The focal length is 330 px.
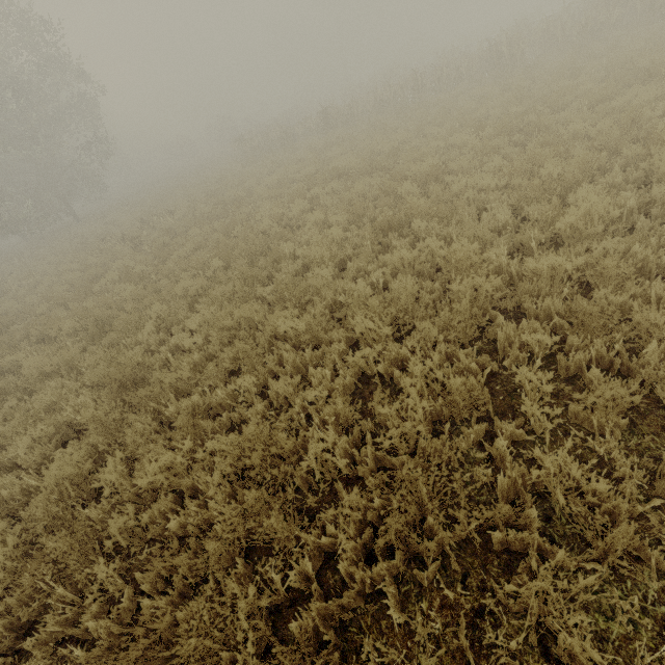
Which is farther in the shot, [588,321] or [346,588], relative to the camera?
[588,321]

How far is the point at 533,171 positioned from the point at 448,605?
297 inches

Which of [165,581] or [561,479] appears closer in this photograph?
[561,479]

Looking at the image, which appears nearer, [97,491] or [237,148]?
[97,491]

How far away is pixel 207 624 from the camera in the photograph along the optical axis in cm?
246

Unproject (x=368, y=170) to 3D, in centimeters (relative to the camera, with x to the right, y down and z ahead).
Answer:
(124, -558, 1148)

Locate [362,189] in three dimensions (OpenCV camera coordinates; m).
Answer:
(0.83, -4.00, 9.31)

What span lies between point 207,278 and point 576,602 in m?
8.86

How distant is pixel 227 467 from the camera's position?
11.8 feet

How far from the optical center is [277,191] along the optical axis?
12594mm

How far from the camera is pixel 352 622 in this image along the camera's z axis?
8.36 ft

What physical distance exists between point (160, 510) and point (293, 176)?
14.0m

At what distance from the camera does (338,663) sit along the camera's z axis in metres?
2.40

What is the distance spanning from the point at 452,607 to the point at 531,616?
511 millimetres

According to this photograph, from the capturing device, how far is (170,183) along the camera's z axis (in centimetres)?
2845

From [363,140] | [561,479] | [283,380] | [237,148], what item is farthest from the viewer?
[237,148]

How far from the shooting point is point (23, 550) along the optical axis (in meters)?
3.81

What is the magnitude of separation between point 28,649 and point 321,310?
4658mm

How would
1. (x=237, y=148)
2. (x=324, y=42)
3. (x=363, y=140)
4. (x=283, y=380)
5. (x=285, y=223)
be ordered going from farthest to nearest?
1. (x=324, y=42)
2. (x=237, y=148)
3. (x=363, y=140)
4. (x=285, y=223)
5. (x=283, y=380)

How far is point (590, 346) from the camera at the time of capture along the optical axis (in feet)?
11.3

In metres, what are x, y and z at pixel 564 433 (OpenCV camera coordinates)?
(2.17, 0.95, 3.11)
